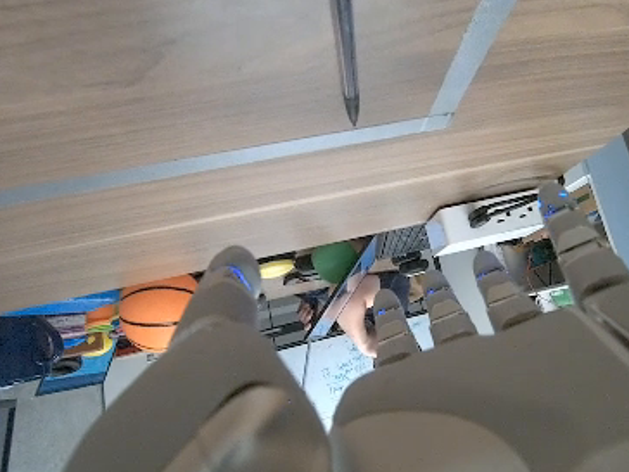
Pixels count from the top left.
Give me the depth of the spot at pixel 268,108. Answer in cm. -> Roughly 20.7 cm
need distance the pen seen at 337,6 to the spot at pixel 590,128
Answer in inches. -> Roughly 11.1 in
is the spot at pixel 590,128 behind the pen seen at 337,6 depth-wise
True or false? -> True
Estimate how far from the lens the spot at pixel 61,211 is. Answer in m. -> Roughly 0.282 m
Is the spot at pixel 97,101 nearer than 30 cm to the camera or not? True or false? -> True
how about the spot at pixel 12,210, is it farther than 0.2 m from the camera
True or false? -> True
